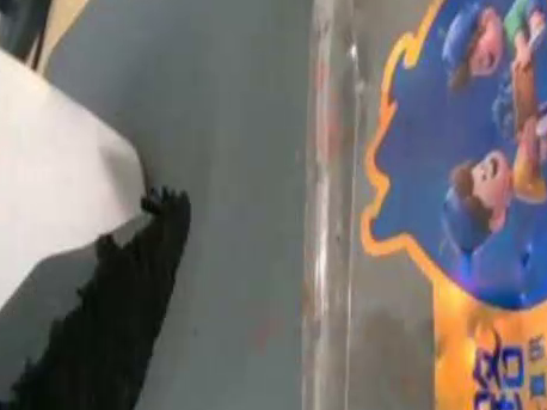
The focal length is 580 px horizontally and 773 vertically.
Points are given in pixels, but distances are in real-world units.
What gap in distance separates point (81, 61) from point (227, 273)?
327mm

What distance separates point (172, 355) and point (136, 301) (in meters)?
0.172

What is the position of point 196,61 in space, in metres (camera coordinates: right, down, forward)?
(-0.039, -0.057, 0.321)

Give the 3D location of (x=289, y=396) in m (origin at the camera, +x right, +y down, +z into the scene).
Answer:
(0.006, 0.049, 0.200)

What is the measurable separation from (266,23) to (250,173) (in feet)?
0.181

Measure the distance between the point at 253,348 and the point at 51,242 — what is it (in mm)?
124

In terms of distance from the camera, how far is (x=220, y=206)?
267 millimetres

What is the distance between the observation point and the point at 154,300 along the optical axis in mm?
112

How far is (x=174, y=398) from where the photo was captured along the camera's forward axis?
261 mm

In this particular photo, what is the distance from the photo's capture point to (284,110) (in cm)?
24.1

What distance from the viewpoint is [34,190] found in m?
0.299

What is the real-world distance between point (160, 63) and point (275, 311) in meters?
0.185

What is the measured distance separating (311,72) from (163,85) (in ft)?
0.473

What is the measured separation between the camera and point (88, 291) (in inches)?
3.65

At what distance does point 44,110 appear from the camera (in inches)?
13.01

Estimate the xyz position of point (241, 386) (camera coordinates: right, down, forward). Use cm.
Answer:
(-1.1, 5.1, 22.4)

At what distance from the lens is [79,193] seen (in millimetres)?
317

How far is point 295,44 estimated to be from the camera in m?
0.245
